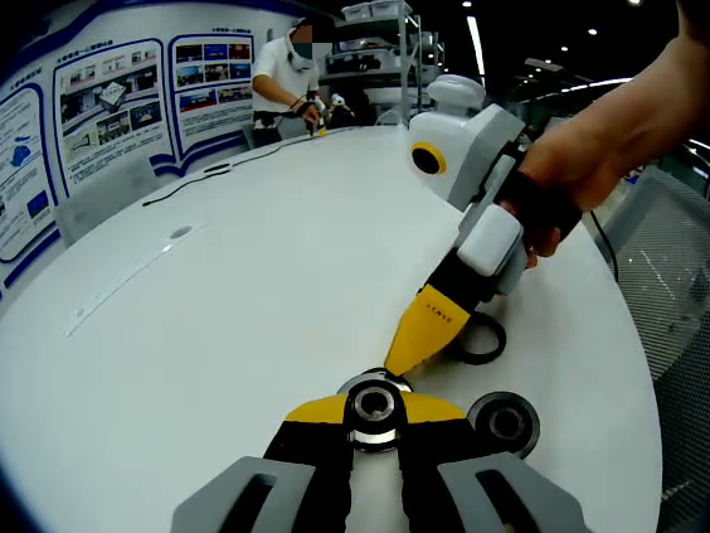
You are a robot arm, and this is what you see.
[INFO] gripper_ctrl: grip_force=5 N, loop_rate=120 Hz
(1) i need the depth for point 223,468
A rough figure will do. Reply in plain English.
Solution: Estimated at 101 millimeters.
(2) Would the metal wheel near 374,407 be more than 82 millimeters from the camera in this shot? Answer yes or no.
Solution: yes
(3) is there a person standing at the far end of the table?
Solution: Yes, someone in a white top is standing there.
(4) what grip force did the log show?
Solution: 5 N
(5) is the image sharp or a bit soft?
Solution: A bit soft and grainy
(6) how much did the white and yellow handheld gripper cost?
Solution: Can't tell from a photo
